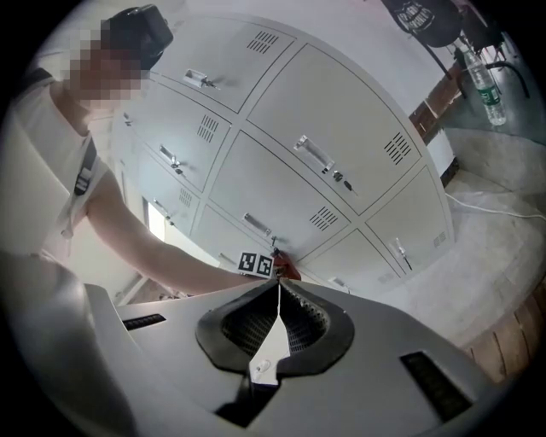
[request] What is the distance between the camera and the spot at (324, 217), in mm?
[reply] 375
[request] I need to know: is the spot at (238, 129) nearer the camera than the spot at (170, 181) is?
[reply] yes
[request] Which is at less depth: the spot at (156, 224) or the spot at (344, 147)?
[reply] spot at (344, 147)
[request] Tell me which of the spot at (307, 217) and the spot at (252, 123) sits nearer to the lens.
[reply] spot at (252, 123)
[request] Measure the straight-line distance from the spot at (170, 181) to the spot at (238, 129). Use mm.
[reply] 402
